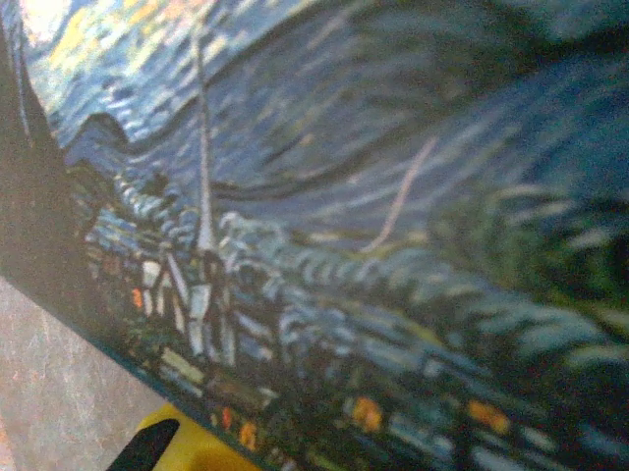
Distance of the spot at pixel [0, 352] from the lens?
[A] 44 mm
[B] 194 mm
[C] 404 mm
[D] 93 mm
C
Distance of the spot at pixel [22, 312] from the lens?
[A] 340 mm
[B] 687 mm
A
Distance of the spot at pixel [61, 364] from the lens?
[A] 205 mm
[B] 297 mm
B
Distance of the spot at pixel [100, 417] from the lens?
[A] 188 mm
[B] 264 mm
B
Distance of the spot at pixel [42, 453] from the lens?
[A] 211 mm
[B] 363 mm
B
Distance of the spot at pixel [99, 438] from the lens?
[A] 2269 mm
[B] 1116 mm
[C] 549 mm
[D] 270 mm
D
